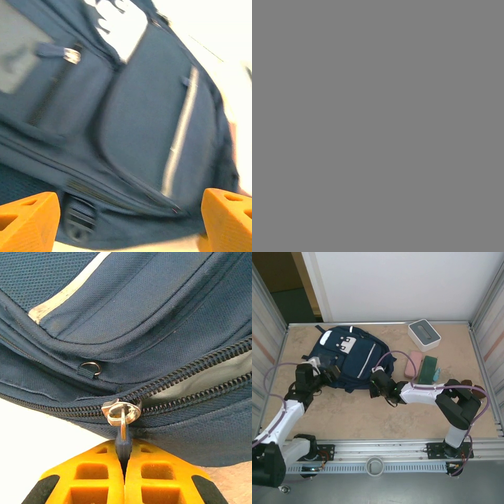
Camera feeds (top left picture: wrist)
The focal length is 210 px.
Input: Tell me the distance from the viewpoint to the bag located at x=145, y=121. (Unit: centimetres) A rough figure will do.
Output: 24
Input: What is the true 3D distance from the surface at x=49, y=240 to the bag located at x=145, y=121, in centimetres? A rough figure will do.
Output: 17
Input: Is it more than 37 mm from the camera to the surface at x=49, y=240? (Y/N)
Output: Y
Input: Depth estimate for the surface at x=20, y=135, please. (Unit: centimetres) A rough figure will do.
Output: 16
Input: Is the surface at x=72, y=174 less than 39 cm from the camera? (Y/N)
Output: Y
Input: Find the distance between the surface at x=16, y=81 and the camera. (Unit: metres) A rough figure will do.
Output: 0.17
